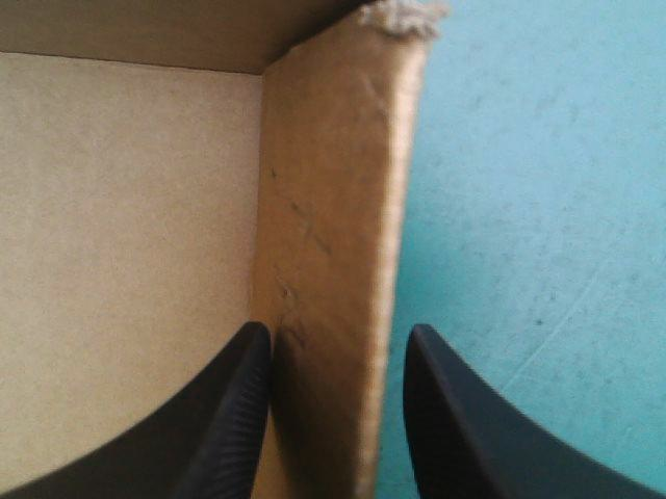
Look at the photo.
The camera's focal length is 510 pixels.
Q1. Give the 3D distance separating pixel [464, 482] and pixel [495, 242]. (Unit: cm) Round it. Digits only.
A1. 11

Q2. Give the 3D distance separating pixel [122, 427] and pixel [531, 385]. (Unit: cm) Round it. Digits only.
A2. 14

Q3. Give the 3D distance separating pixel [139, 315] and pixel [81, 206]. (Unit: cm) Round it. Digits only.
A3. 4

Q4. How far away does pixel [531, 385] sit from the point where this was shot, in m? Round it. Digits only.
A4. 0.18

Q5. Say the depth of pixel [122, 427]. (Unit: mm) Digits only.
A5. 186

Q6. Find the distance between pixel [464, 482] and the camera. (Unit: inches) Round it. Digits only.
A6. 3

